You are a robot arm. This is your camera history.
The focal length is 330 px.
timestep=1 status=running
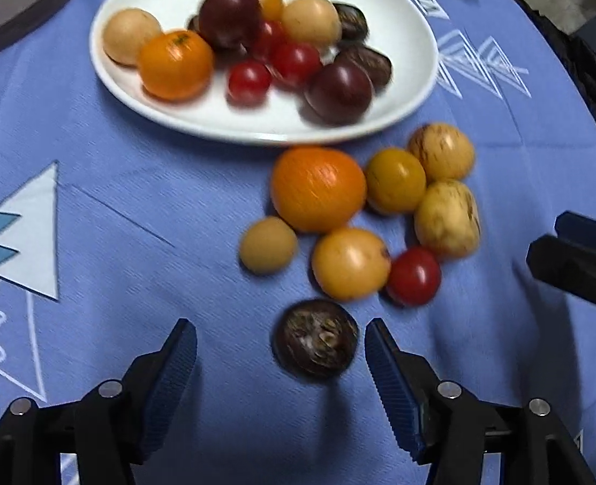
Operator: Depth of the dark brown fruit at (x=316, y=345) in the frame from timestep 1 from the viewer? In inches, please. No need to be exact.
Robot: 6 inches
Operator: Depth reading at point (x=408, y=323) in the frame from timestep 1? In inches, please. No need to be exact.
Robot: 7 inches
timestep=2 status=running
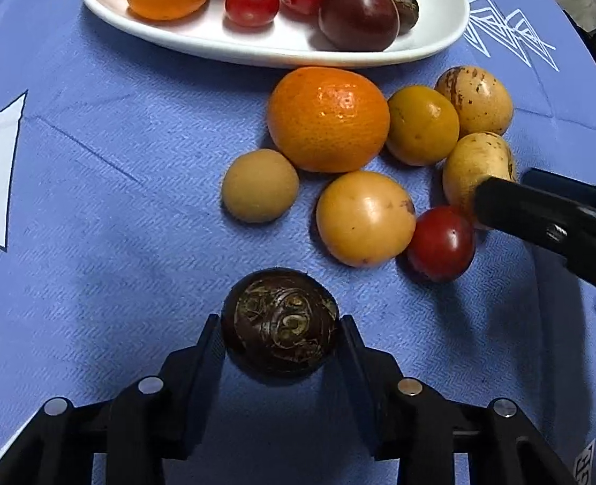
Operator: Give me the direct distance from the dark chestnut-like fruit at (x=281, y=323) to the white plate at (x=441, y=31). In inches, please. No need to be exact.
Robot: 7 inches
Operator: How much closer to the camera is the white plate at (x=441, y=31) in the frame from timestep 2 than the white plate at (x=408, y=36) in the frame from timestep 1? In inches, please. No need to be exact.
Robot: 3 inches
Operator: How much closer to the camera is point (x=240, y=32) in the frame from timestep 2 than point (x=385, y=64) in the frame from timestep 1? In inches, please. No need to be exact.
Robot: 2 inches
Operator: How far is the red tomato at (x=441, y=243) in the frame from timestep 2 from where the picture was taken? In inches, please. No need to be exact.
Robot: 5 inches
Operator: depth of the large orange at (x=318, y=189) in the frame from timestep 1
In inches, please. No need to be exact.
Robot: 6 inches
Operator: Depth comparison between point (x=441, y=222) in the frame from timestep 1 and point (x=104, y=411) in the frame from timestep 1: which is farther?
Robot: Point (x=441, y=222) in the frame from timestep 1
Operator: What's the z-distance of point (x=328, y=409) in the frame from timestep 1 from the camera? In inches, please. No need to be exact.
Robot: 6 inches
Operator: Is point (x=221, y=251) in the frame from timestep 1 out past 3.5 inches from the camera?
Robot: Yes
